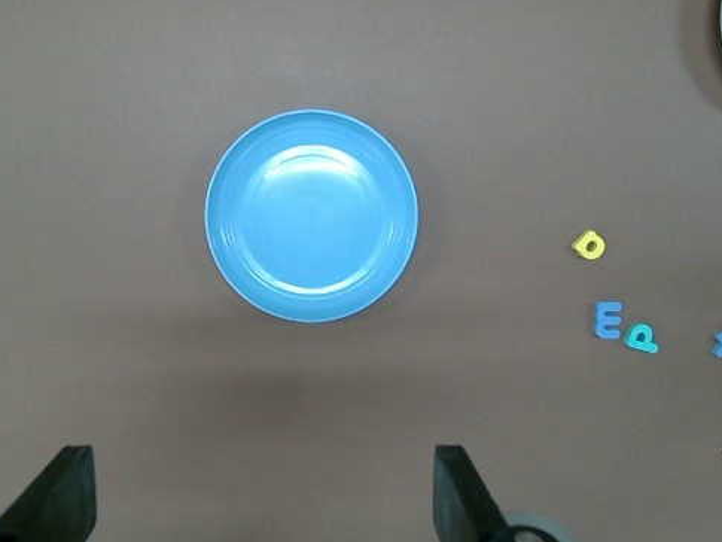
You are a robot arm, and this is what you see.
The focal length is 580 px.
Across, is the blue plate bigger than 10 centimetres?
Yes

